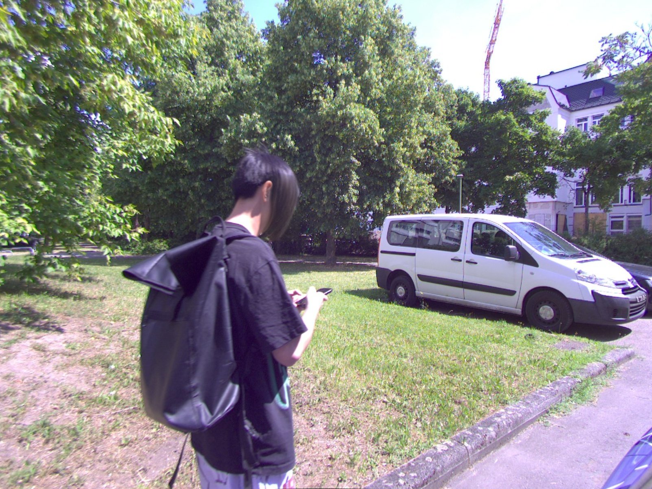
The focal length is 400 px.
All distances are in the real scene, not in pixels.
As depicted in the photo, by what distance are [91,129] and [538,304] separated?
22.4 feet

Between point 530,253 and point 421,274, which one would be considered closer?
point 530,253

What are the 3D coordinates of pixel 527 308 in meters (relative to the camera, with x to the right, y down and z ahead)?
(3.28, 1.00, 6.58)

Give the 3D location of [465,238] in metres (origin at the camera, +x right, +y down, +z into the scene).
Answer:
(2.60, -0.11, 7.49)

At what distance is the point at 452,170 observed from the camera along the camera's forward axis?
21.8m

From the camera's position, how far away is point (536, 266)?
6.47m

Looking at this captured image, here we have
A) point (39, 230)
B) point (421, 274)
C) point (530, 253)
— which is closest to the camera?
point (39, 230)

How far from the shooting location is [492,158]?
23523 millimetres

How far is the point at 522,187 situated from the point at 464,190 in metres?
4.23

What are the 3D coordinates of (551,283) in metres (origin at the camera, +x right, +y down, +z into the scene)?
(3.49, 0.58, 6.26)

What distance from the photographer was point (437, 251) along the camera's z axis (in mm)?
7947

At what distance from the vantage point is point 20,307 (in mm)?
4008

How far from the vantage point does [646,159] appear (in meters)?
19.4

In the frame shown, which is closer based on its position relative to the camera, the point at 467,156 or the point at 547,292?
the point at 547,292

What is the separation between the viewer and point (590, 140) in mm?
20759

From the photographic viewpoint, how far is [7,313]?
3724mm

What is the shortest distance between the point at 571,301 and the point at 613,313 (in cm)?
55

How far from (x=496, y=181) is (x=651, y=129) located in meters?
7.99

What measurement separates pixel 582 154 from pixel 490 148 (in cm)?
553

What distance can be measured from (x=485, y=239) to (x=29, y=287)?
715 centimetres

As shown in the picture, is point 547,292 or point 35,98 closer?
point 35,98

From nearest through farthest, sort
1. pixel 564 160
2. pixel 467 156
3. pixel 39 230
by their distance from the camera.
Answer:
pixel 39 230
pixel 564 160
pixel 467 156

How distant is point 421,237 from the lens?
369 inches
